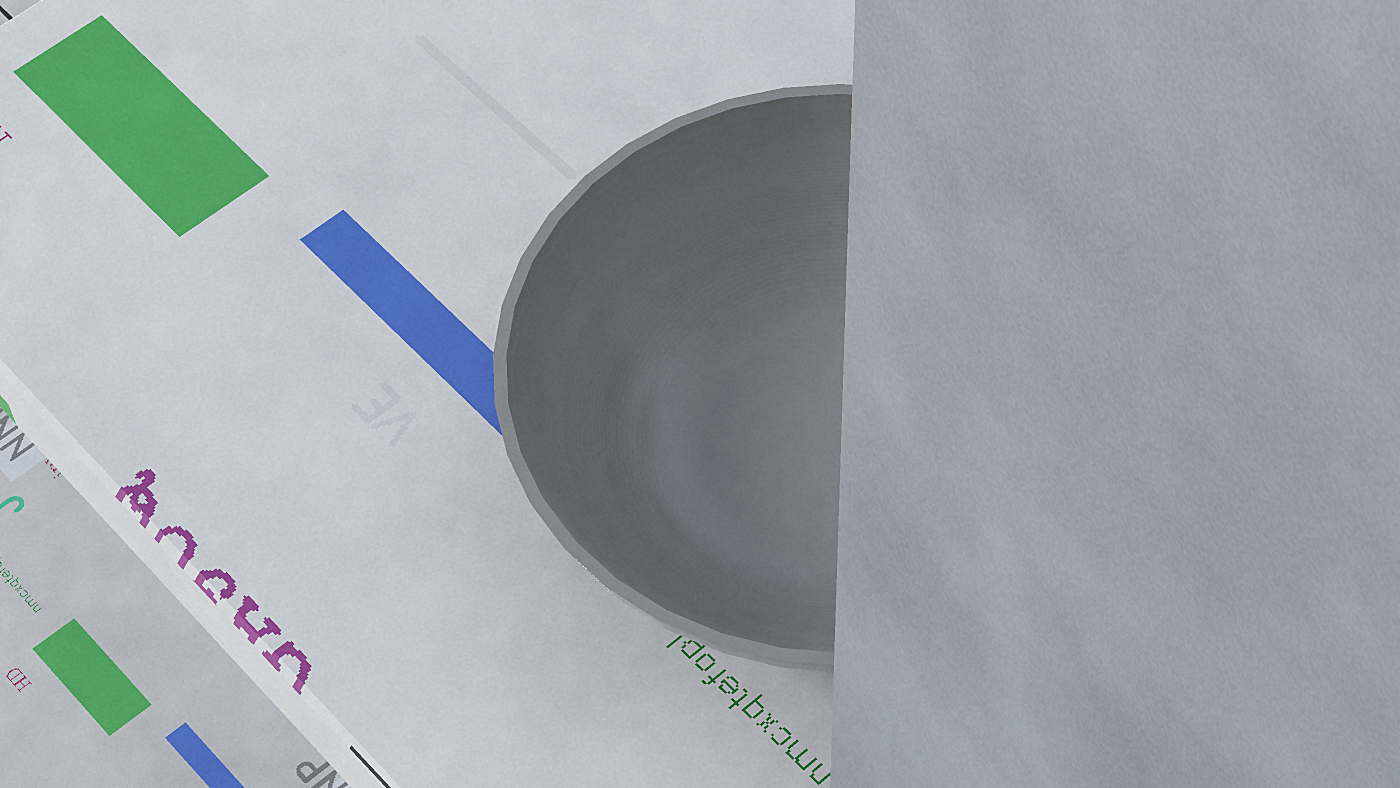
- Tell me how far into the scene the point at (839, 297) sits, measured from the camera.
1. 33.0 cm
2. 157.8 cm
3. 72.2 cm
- 3. 72.2 cm
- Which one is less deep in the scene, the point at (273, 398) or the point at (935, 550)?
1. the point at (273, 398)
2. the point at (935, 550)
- 2. the point at (935, 550)
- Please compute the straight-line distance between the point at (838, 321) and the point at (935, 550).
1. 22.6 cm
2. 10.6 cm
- 1. 22.6 cm
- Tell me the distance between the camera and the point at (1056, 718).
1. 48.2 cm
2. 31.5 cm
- 1. 48.2 cm
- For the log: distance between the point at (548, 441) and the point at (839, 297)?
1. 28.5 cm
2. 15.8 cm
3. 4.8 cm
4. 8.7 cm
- 4. 8.7 cm
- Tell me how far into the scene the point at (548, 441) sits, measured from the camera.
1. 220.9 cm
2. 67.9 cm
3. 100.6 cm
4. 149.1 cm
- 2. 67.9 cm
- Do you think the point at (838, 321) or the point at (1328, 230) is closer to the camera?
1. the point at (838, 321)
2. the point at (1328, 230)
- 2. the point at (1328, 230)
